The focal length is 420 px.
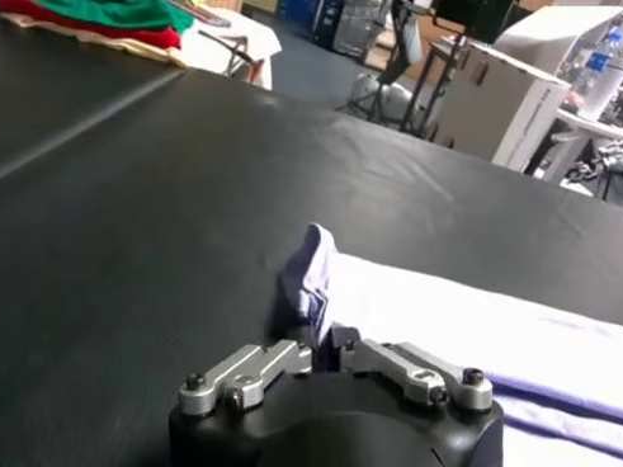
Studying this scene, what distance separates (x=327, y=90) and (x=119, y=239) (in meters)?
3.96

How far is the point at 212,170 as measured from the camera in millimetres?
355

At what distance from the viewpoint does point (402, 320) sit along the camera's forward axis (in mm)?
264

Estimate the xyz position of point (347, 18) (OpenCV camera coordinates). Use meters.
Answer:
(0.478, -2.908, 5.643)

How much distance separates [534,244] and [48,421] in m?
0.43

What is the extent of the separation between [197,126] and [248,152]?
0.07 m

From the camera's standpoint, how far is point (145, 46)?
1.823ft

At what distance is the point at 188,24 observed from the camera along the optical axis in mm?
686

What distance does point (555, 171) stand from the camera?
5.036 feet

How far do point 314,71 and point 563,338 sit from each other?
14.907ft

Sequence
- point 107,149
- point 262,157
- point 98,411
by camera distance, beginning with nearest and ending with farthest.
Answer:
1. point 98,411
2. point 107,149
3. point 262,157

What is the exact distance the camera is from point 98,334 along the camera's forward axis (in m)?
0.19

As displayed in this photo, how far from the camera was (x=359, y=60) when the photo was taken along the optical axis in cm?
572.2

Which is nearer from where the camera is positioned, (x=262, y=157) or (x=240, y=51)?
(x=262, y=157)

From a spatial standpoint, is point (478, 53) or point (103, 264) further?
point (478, 53)

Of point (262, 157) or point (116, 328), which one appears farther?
point (262, 157)

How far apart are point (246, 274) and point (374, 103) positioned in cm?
333.5

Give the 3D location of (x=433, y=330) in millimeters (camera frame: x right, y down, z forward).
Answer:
(76, 61, 263)

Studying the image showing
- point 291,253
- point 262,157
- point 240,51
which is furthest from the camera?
point 240,51

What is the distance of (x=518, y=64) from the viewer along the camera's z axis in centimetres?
139.8

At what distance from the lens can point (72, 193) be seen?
0.27 meters

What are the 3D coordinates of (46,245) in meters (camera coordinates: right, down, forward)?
(-0.146, 0.007, 0.226)

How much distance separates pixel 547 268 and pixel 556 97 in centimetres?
105.9
